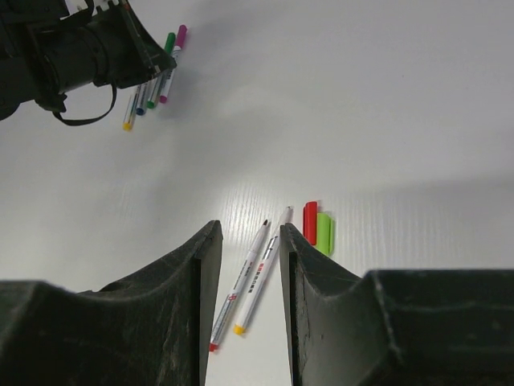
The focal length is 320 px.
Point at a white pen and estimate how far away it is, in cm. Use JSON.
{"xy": [267, 261], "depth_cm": 30.4}
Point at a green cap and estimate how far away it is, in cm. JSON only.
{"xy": [325, 223], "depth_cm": 29.6}
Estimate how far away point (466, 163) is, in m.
0.278
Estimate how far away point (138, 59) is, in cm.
37.3
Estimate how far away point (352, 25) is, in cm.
38.6
